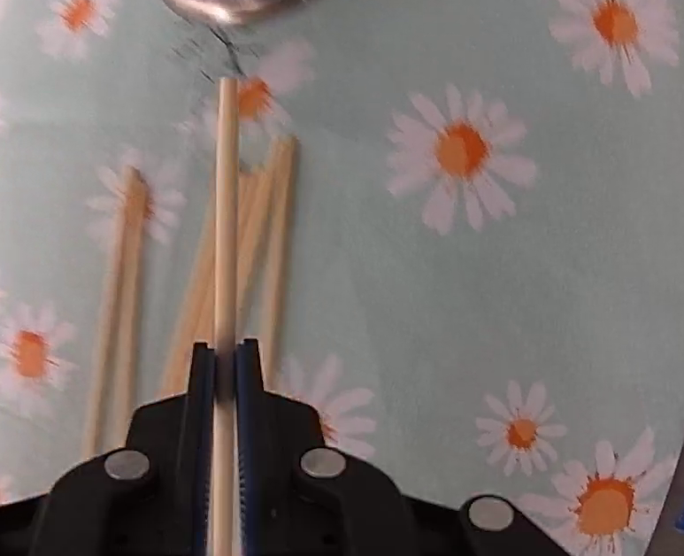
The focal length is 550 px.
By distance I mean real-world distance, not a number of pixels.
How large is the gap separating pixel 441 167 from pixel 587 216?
65 millimetres

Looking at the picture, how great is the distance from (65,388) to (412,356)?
6.91 inches

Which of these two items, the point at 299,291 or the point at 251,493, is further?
the point at 299,291

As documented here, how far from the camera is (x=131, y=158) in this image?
0.826 ft

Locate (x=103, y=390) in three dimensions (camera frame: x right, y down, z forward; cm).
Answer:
(-11.5, 5.8, 24.7)

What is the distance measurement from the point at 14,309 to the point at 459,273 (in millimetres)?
234

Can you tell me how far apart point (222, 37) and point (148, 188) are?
8.4 cm

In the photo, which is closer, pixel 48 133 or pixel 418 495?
pixel 418 495

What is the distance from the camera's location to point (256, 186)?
235 millimetres

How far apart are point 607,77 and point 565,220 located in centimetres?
6.6

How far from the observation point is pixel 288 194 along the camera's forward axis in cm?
23.2

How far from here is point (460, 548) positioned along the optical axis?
0.074 m

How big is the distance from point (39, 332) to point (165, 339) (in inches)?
3.20

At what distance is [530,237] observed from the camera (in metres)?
0.210

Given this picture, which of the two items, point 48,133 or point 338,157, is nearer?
point 338,157

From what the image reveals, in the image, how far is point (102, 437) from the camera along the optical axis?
0.246 m

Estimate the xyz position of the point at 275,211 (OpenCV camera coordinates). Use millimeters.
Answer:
(-29, -29, 233)

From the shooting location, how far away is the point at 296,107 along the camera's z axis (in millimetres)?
235

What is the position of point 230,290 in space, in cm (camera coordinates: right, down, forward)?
(-2.8, 0.3, 13.6)

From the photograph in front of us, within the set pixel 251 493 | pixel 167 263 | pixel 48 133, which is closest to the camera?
pixel 251 493

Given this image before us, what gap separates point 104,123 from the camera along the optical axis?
0.843ft

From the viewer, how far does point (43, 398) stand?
25.5 centimetres

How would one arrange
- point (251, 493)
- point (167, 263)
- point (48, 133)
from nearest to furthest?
point (251, 493)
point (167, 263)
point (48, 133)
